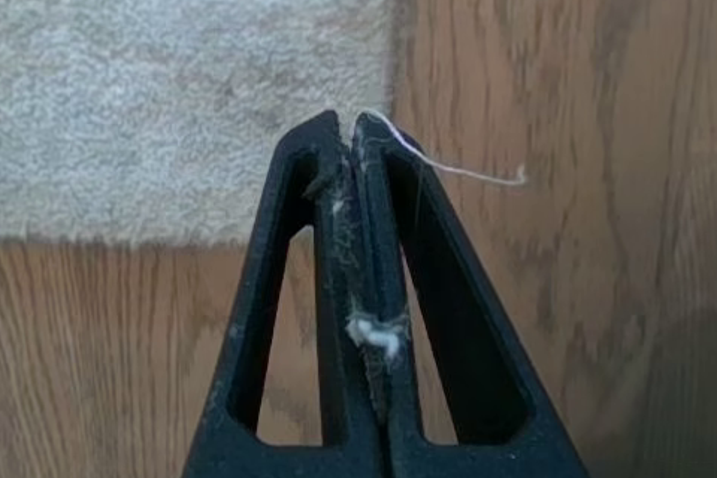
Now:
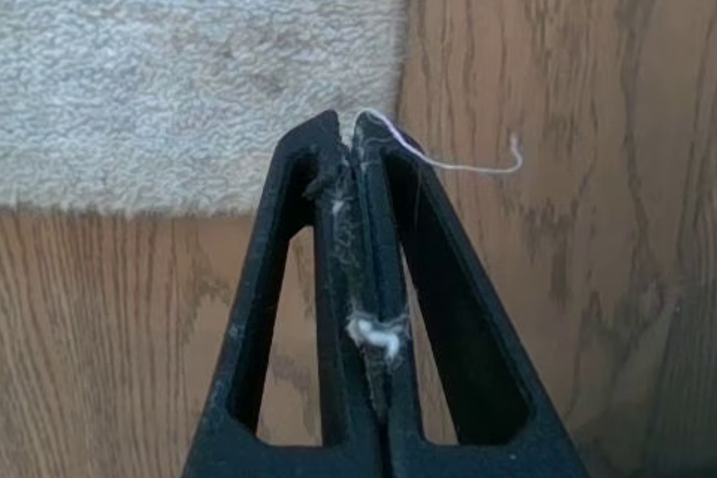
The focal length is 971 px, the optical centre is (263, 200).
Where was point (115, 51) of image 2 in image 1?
[123, 89]
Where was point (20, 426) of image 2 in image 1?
[23, 458]
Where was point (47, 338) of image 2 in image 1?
[51, 369]
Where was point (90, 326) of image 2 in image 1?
[93, 357]
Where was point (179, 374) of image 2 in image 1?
[179, 405]
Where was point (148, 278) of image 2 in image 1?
[150, 310]
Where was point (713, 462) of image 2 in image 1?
out of view
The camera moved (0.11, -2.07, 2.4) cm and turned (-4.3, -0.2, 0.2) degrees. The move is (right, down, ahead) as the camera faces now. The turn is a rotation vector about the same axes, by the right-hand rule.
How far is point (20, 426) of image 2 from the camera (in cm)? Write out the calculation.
In image 1: (23, 458)
Lens distortion: small
With the camera's turn undone = (23, 458) rotated by (4.3, 0.2, -0.2) degrees = (31, 382)
Disparity in y = 382 - 426 = -44 px
Pixels from centre = 382 - 200 = 182 px
Depth = (focal length * move down - pixels from centre * move ahead) / disparity = (971 * (-2.07) - 182 * 2.4) / (-44) = (-2009.97 - 436.8) / (-44) = -2446.77 / (-44) = 55.6 cm
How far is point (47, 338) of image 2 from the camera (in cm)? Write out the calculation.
In image 1: (51, 369)
Lens distortion: small
With the camera's turn undone = (51, 369) rotated by (4.3, 0.2, -0.2) degrees = (57, 295)
Disparity in y = 295 - 338 = -43 px
Pixels from centre = 295 - 200 = 95 px
Depth = (focal length * move down - pixels from centre * move ahead) / disparity = (971 * (-2.07) - 95 * 2.4) / (-43) = (-2009.97 - 228) / (-43) = -2237.97 / (-43) = 52.0 cm
